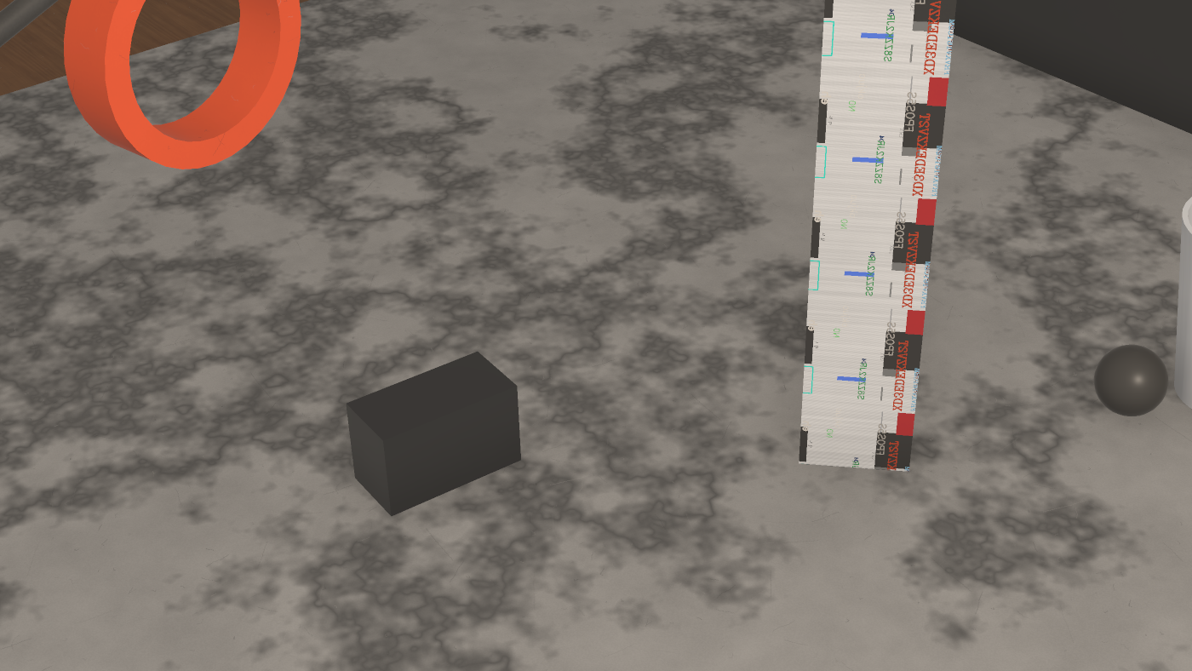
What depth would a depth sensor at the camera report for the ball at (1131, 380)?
0.963 meters
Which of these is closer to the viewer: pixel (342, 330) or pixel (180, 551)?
Pixel (180, 551)
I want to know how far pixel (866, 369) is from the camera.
0.917 meters
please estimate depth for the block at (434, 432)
0.918 meters
